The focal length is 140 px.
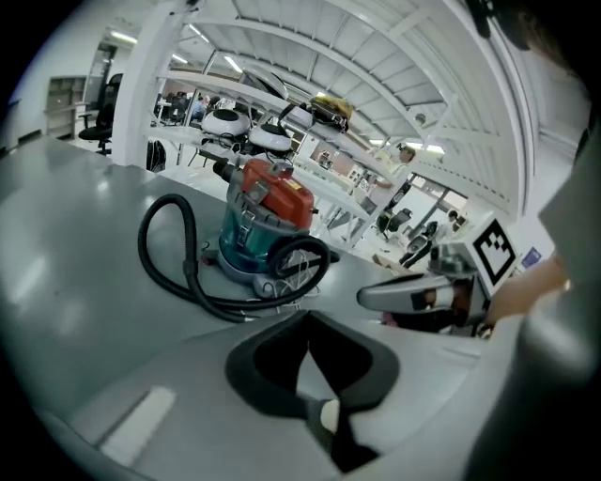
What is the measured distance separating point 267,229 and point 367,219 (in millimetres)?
989

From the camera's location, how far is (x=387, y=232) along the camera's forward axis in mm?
4007

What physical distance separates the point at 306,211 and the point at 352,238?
3.038 ft

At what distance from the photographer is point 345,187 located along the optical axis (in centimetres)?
162.3

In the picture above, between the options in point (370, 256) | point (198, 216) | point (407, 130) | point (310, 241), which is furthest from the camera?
point (370, 256)

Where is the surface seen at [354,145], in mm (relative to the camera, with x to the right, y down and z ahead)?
(336, -623, 795)

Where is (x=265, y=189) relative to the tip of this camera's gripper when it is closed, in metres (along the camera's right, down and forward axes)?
(-0.114, -0.197, 0.267)

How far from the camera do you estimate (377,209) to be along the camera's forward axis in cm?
107.2

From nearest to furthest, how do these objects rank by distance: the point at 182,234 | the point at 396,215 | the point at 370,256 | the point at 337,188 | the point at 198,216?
the point at 182,234 → the point at 198,216 → the point at 337,188 → the point at 370,256 → the point at 396,215

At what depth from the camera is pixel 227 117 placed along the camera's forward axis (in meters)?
0.71

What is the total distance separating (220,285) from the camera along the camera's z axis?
508 millimetres

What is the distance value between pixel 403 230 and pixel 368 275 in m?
3.72

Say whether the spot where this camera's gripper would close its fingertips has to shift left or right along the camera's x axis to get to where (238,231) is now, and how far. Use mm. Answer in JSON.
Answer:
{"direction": "left", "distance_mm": 206}

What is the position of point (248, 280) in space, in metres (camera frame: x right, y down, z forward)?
(-0.213, 0.157, 0.518)

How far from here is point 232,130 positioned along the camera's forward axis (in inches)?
29.06

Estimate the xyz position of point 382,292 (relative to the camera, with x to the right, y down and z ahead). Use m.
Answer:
(0.086, 0.057, 0.137)

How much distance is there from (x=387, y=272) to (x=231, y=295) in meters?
1.49

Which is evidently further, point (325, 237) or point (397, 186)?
point (325, 237)

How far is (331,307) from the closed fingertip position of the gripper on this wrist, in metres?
0.68

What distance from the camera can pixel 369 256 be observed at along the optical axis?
7.653 feet

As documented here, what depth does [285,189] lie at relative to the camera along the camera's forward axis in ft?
1.32

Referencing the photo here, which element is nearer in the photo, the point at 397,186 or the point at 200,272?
the point at 200,272

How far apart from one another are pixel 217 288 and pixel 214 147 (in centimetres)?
85.2

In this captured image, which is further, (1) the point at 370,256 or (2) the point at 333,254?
(1) the point at 370,256

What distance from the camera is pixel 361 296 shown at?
153 mm

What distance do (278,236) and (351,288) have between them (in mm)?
699

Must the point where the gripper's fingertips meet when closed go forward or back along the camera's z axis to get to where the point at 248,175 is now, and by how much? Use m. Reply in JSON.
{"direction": "forward", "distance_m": 0.274}
